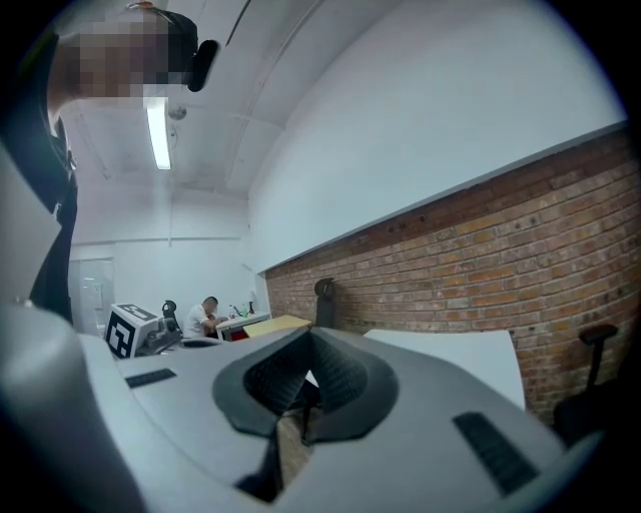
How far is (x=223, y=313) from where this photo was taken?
2010 millimetres

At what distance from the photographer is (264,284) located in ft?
8.10

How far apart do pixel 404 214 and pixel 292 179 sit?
1.09 metres

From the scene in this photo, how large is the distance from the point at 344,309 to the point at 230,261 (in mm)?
2006

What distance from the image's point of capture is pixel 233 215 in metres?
2.49

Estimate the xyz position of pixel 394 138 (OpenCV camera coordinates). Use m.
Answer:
(0.412, -0.621, 0.636)

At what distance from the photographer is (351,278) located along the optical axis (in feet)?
3.63

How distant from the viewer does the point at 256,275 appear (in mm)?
2425

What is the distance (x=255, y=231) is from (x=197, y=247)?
96.4 centimetres

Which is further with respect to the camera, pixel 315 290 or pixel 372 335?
pixel 315 290

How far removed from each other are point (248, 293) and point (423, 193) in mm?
2538

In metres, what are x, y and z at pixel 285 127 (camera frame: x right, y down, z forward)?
(-0.371, -1.562, 1.511)

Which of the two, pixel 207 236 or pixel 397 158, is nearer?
pixel 397 158

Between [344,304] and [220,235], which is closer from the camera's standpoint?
[344,304]

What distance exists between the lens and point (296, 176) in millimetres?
1349

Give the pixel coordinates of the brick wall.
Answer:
[481, 262]

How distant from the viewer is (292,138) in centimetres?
138.6

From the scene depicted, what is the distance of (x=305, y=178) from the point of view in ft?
4.07
